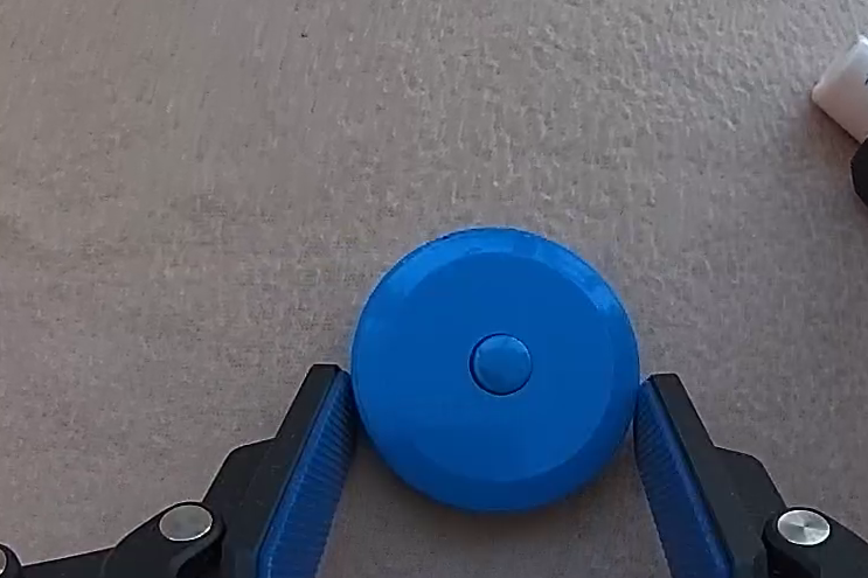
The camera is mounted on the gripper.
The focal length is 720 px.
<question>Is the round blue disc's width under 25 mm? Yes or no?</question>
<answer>no</answer>
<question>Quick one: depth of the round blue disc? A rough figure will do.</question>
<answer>Somewhere near 117 mm.</answer>
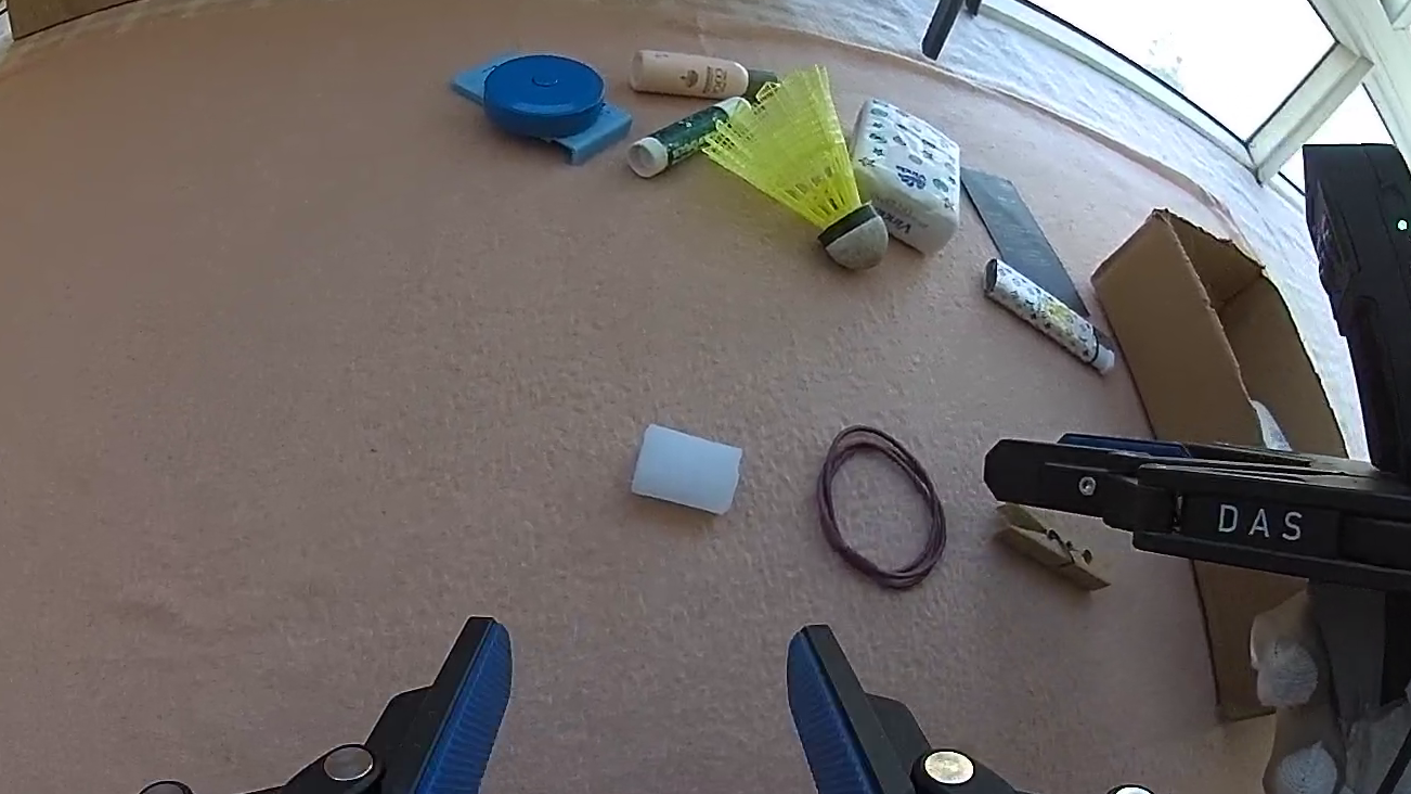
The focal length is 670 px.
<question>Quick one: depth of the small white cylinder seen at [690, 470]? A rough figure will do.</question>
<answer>Somewhere near 189 mm.</answer>
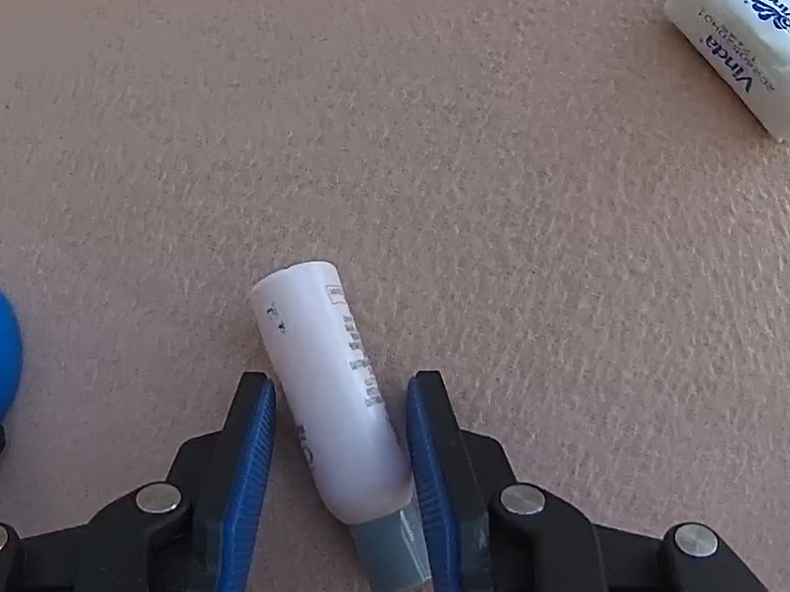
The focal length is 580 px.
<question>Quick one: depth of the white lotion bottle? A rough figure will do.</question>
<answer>Somewhere near 110 mm.</answer>
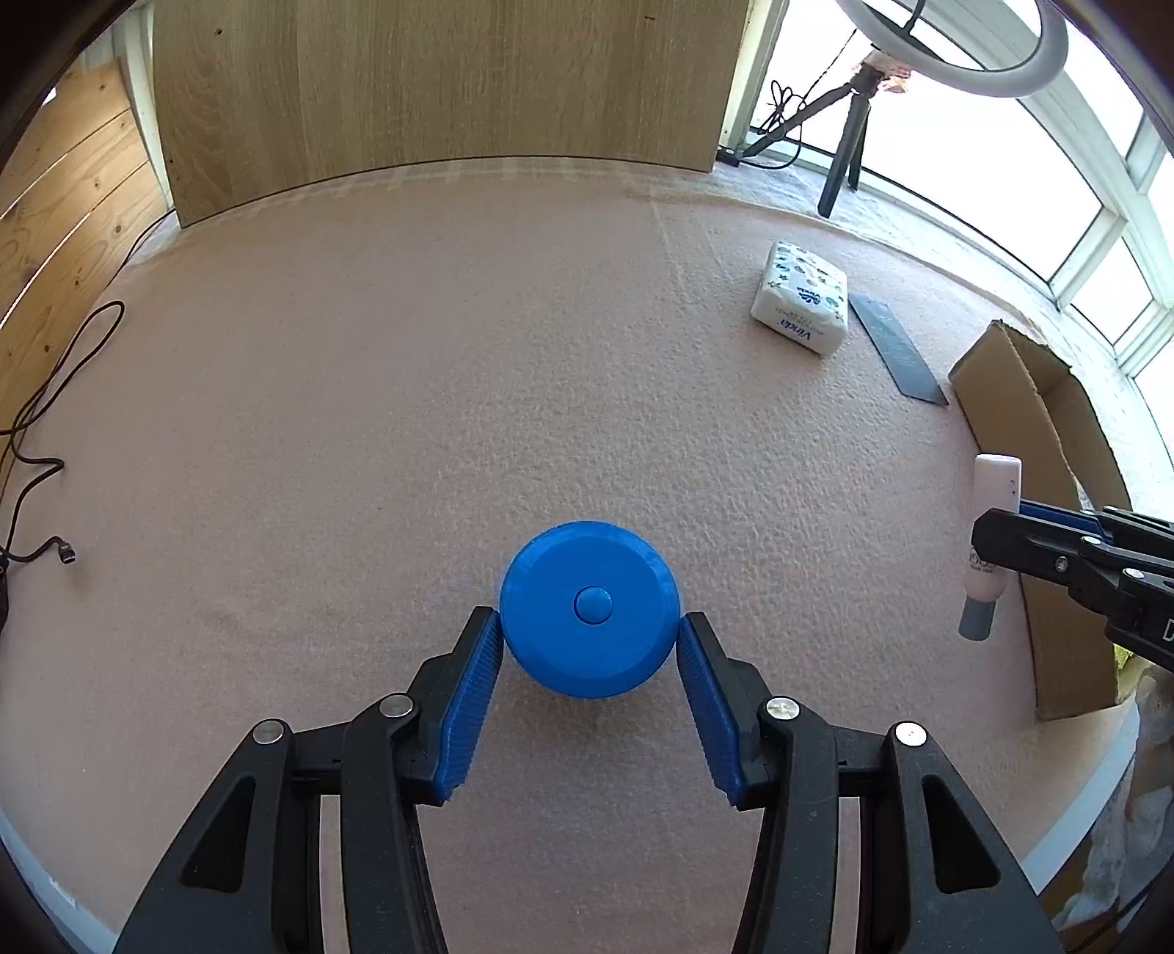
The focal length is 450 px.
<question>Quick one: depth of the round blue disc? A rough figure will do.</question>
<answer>Somewhere near 117 mm.</answer>
